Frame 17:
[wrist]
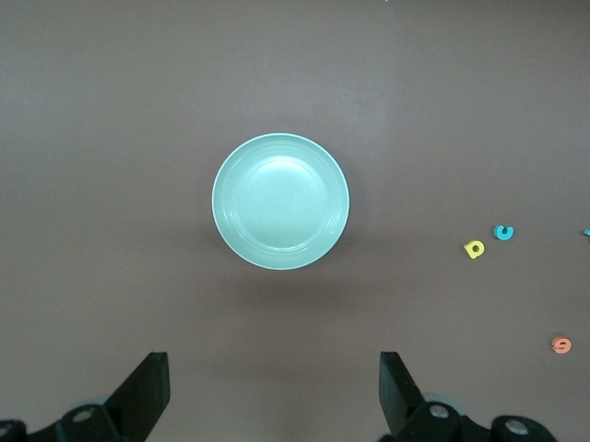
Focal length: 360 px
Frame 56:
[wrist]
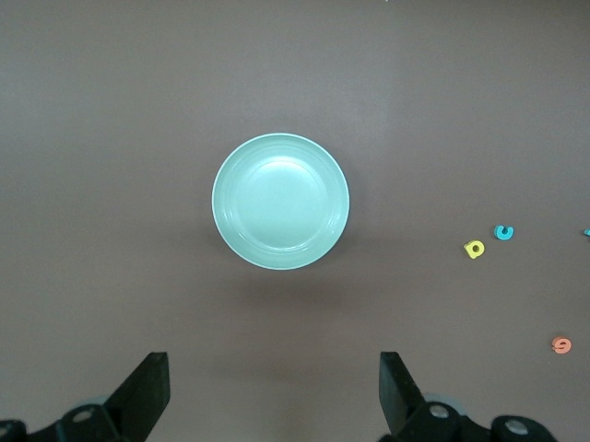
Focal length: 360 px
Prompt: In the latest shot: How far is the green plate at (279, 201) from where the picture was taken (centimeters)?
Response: 53 cm or so.

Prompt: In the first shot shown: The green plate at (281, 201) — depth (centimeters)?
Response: 53 cm.

